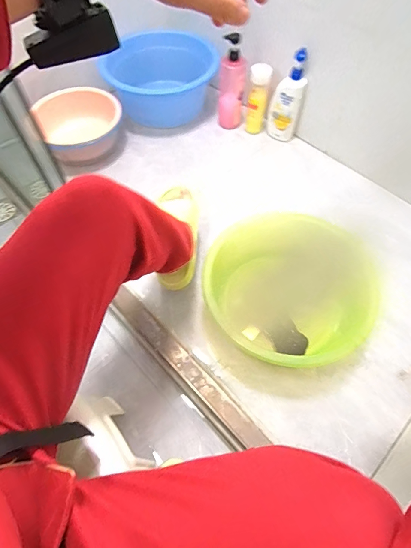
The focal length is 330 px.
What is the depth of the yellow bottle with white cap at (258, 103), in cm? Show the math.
Endpoints: (262, 62), (252, 134)
Physical span ≈ 23.2 cm
Span in the image = √((262 - 252)² + (134 - 62)²) = 73 px
Distance = focal length · physical span / span in the image = 330 · 23.2 / 73 = 104.9 cm
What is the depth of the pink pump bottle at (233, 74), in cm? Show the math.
Endpoints: (236, 31), (227, 129)
Physical span ≈ 31.0 cm
Span in the image = √((236 - 227)² + (129 - 31)²) = 98 px
Distance = focal length · physical span / span in the image = 330 · 31.0 / 98 = 104.4 cm
